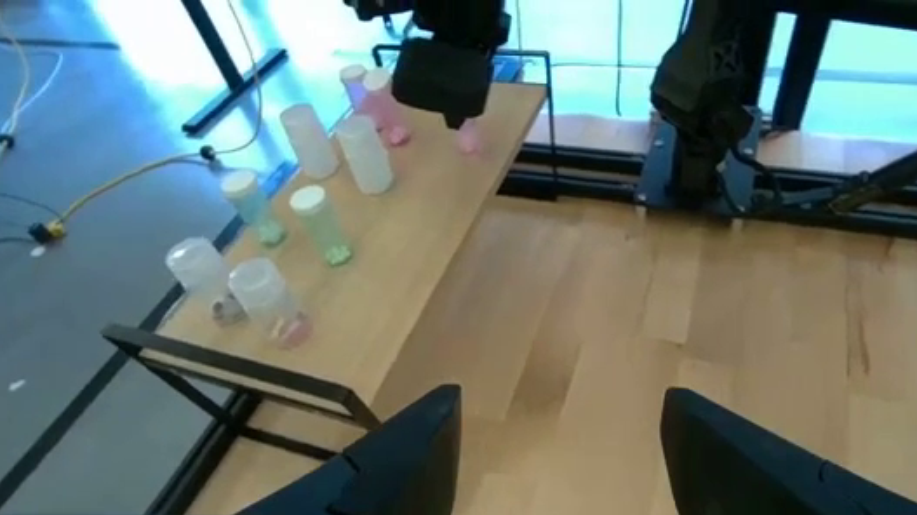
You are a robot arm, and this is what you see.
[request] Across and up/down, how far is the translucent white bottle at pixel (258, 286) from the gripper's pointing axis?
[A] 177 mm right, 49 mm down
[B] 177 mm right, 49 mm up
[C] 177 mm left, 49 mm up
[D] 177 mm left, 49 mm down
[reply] D
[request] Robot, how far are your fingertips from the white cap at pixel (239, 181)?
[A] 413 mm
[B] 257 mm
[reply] A
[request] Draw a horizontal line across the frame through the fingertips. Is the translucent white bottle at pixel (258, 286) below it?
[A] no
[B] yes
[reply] A
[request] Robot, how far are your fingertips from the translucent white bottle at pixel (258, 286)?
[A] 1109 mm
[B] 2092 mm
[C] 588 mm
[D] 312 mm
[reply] D
